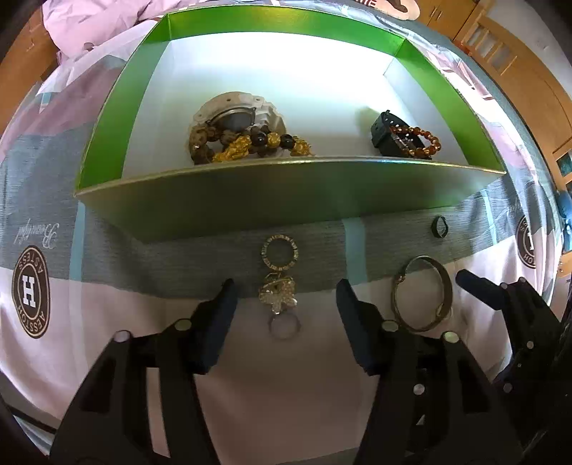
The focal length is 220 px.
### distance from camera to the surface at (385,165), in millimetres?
79 mm

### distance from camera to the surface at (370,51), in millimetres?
189 mm

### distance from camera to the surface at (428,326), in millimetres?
133 mm

